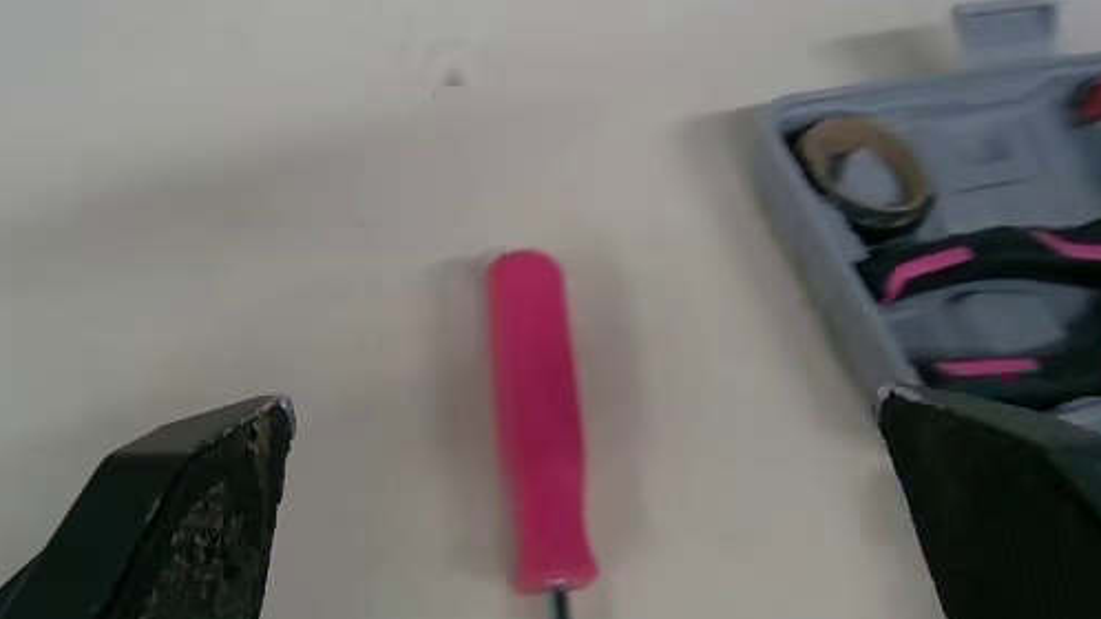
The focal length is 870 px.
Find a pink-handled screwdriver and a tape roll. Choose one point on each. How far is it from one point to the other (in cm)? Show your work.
Pink-handled screwdriver: at (529, 321), depth ≈ 21.4 cm
Tape roll: at (827, 144), depth ≈ 25.2 cm
Difference across the image ≈ 10.2 cm
Depth difference = 25.2 − 21.4 = 3.8 cm
Distance = √(difference across the image² + depth difference²) = √(10.2² + 3.8²) = 10.9 cm
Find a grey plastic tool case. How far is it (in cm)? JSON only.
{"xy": [995, 133], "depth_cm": 26.9}
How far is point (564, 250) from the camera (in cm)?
23.6
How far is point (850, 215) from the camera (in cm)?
24.0
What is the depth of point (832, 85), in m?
0.280
